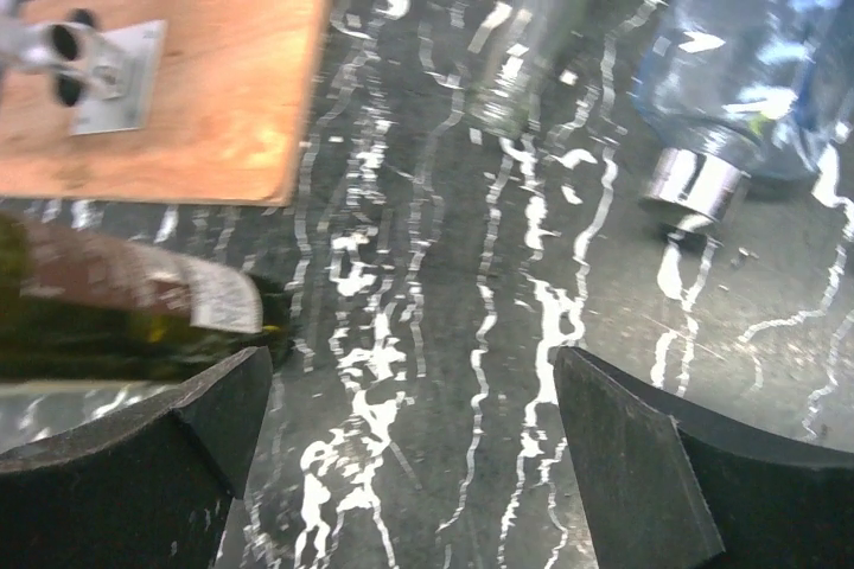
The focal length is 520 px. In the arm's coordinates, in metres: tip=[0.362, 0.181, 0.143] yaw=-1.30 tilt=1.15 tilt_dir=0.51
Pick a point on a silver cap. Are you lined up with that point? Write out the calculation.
Silver cap: at (695, 190)
Where the gripper would land if lowered vertically: (530, 375)
Error right in the picture ~ 0.082 m
Error up in the picture ~ 0.063 m
Picture right, in the arm's axes = (cos(yaw), sin(yaw)) = (cos(-1.30), sin(-1.30)) = (0.267, -0.964)
Picture up, in the arm's axes = (-sin(yaw), cos(yaw)) = (0.964, 0.267)
Move = error right * picture right + error up * picture up = 0.082 * (0.267, -0.964) + 0.063 * (0.964, 0.267) = (0.083, -0.062) m
Goal = tip + move = (0.362, 0.181) + (0.083, -0.062) = (0.445, 0.119) m
Distance to move = sqrt(0.083**2 + (-0.062)**2) = 0.104 m
Lined up (within 0.02 m)? 0.104 >= 0.02, so no
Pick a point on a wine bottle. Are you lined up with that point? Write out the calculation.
Wine bottle: at (52, 301)
Where the gripper would land if lowered vertically: (530, 375)
Error right in the picture ~ -0.150 m
Error up in the picture ~ 0.027 m
Picture right, in the arm's axes = (cos(yaw), sin(yaw)) = (cos(-1.30), sin(-1.30)) = (0.267, -0.964)
Picture up, in the arm's axes = (-sin(yaw), cos(yaw)) = (0.964, 0.267)
Move = error right * picture right + error up * picture up = -0.150 * (0.267, -0.964) + 0.027 * (0.964, 0.267) = (-0.014, 0.152) m
Goal = tip + move = (0.362, 0.181) + (-0.014, 0.152) = (0.348, 0.333) m
Distance to move = sqrt((-0.014)**2 + 0.152**2) = 0.153 m
Lined up (within 0.02 m)? 0.153 >= 0.02, so no
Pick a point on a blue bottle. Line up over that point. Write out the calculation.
Blue bottle: at (754, 80)
Where the gripper would land if lowered vertically: (530, 375)
Error right in the picture ~ 0.106 m
Error up in the picture ~ 0.101 m
Picture right, in the arm's axes = (cos(yaw), sin(yaw)) = (cos(-1.30), sin(-1.30)) = (0.267, -0.964)
Picture up, in the arm's axes = (-sin(yaw), cos(yaw)) = (0.964, 0.267)
Move = error right * picture right + error up * picture up = 0.106 * (0.267, -0.964) + 0.101 * (0.964, 0.267) = (0.126, -0.075) m
Goal = tip + move = (0.362, 0.181) + (0.126, -0.075) = (0.488, 0.106) m
Distance to move = sqrt(0.126**2 + (-0.075)**2) = 0.147 m
Lined up to begin with (within 0.02 m)? 0.147 >= 0.02, so no
